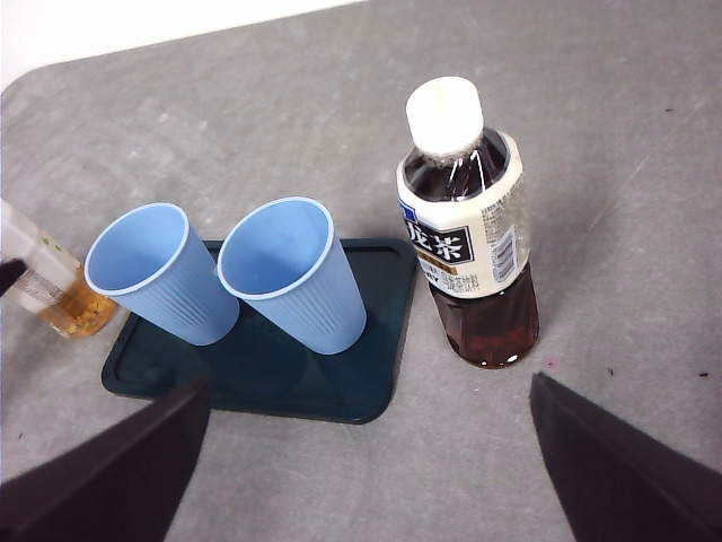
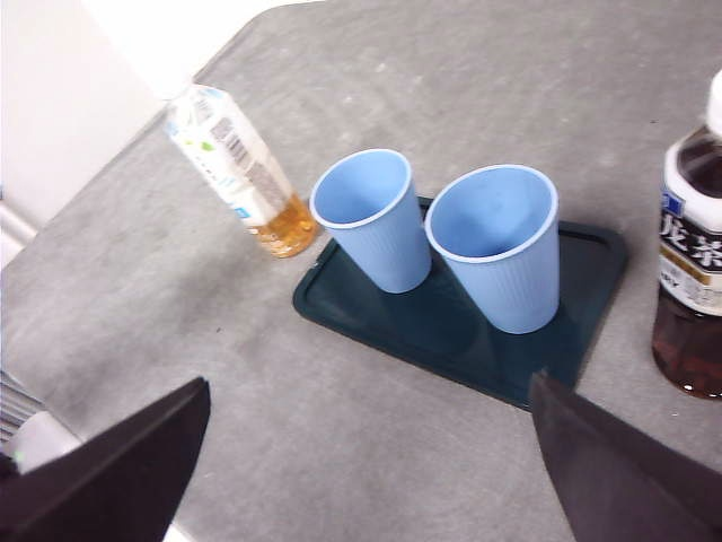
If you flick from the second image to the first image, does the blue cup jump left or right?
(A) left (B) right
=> A
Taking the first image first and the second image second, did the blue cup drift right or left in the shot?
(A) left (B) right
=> B
